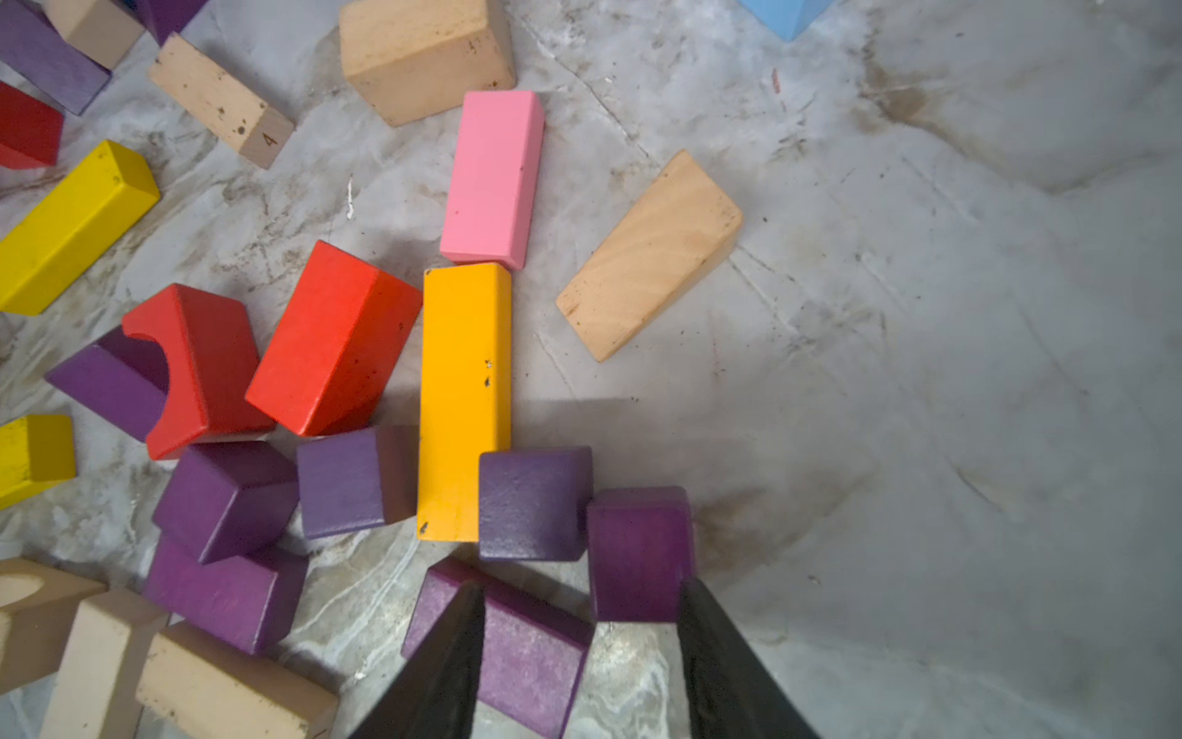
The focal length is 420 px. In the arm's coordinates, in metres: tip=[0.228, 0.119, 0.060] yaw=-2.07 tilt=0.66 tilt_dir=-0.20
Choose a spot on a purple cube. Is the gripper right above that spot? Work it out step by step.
Purple cube: at (640, 551)
Going straight down, the gripper lands at: (601, 574)
Gap right in the image ≈ 0.011 m
Gap up in the image ≈ 0.007 m
Image right, in the arm's axes = (cos(yaw), sin(yaw)) = (cos(-2.07), sin(-2.07)) = (-0.479, -0.878)
Image up, in the arm's axes = (-sin(yaw), cos(yaw)) = (0.878, -0.479)
Move = gap right * image right + gap up * image up = 0.011 * (-0.479, -0.878) + 0.007 * (0.878, -0.479) = (0.001, -0.013) m
Goal = tip + move = (0.228, 0.119) + (0.001, -0.013) = (0.229, 0.106) m
Distance to move = sqrt(0.001^2 + (-0.013)^2) = 0.013 m
Lined up (within 0.02 m)? 0.013 < 0.02, so yes
